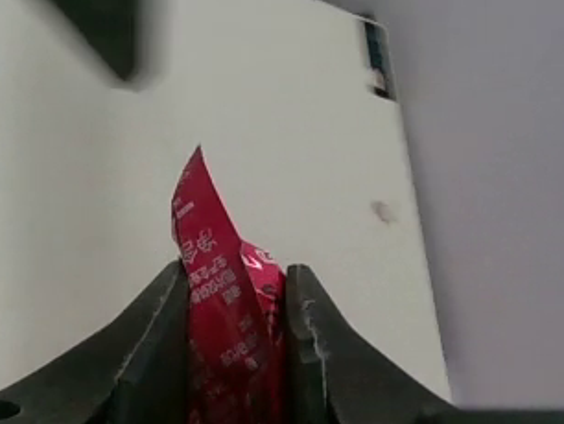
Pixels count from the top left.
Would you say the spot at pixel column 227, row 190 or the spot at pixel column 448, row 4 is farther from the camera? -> I'd go with the spot at pixel column 448, row 4.
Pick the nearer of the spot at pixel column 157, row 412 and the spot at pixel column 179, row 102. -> The closer one is the spot at pixel column 157, row 412.
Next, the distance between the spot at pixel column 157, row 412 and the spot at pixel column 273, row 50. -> Best guess: 706 mm.
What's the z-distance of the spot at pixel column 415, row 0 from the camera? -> It's roughly 859 mm from the lens.
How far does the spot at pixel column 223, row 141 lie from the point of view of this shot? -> It's about 686 mm away.
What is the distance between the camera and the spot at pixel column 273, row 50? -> The spot at pixel column 273, row 50 sits about 779 mm away.
